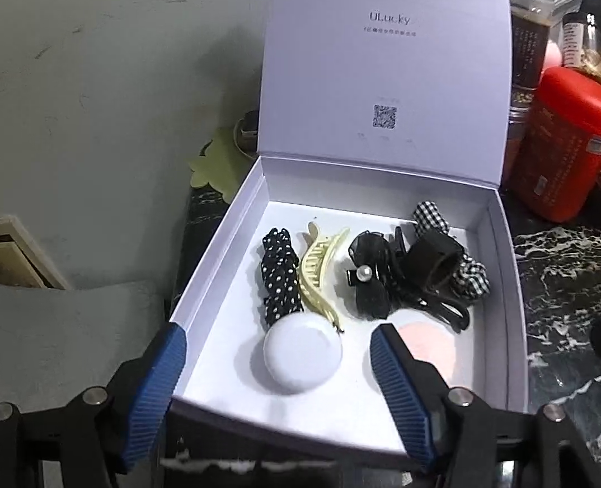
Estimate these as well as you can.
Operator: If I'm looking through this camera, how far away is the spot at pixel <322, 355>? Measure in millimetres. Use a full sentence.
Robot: The scene depth at the spot at pixel <322, 355> is 204 millimetres.
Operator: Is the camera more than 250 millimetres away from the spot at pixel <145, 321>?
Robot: Yes.
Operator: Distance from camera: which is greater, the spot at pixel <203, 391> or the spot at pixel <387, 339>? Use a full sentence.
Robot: Measured from the camera, the farther of the spot at pixel <203, 391> and the spot at pixel <387, 339> is the spot at pixel <203, 391>.
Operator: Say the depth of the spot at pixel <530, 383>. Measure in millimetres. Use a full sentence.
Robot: The range from the camera to the spot at pixel <530, 383> is 210 millimetres.
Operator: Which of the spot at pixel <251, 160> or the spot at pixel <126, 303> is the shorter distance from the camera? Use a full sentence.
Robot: Of the spot at pixel <251, 160> and the spot at pixel <126, 303>, nearest the camera position is the spot at pixel <251, 160>.
